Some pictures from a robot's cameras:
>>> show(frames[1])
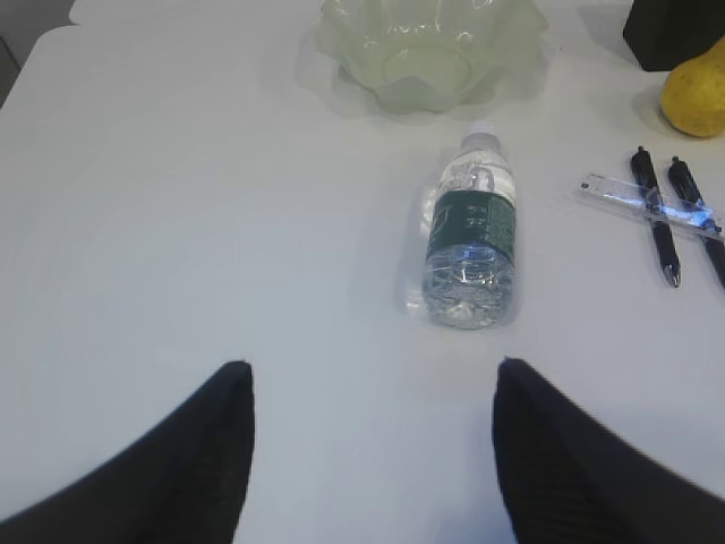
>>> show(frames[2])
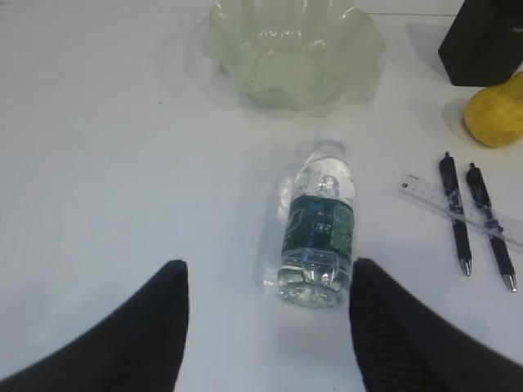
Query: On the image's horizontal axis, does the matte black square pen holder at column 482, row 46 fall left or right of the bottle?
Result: Right.
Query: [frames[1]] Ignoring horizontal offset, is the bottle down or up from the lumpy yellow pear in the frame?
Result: Down.
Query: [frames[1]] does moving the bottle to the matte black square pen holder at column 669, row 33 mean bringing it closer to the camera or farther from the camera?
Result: Farther.
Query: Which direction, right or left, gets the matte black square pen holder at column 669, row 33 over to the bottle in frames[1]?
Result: Left.
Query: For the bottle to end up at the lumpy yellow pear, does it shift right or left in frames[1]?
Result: Right.
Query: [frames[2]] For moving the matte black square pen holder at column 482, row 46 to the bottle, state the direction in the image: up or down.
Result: Down.
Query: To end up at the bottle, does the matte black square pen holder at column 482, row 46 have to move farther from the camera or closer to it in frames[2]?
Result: Closer.
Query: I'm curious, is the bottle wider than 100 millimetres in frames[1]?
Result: No.
